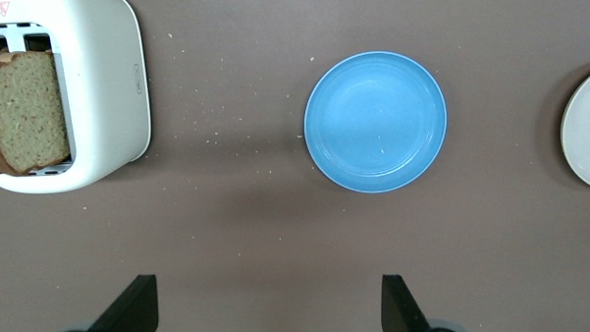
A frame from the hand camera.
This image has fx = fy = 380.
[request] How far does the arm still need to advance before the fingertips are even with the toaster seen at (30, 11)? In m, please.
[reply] 0.205 m along the approach axis.
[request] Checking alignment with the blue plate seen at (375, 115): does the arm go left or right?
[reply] Right.
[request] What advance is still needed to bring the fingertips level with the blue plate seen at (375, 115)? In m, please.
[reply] Roughly 0.384 m ahead of the tips.
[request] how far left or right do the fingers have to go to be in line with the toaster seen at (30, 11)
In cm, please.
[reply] About 23.9 cm left.
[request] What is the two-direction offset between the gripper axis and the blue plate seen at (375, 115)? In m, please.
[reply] Shift 0.124 m right and 0.062 m up.
